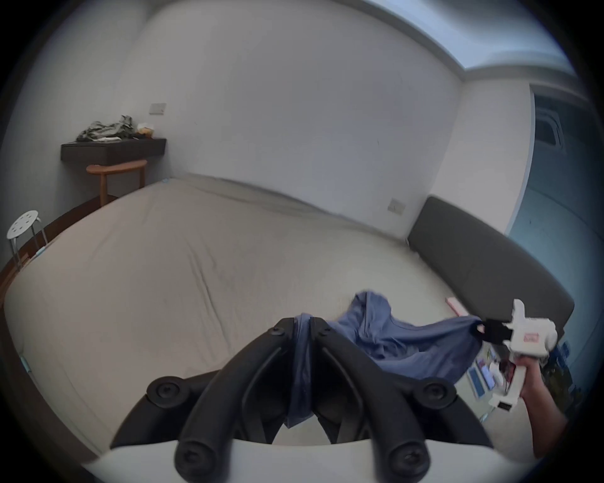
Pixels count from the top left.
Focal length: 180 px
Question: How far does the camera sit from the point at (377, 202)?
Answer: 1380 mm, roughly.

Question: Work out which of the point at (387, 155) and the point at (372, 304) is closer to the camera.
Answer: The point at (372, 304) is in front.

Question: Of the point at (309, 154) and the point at (389, 288), is the latter farther from the camera? Yes or no?
Answer: no

Question: What's the distance from my viewpoint to the point at (250, 177)?
Answer: 1236 mm.

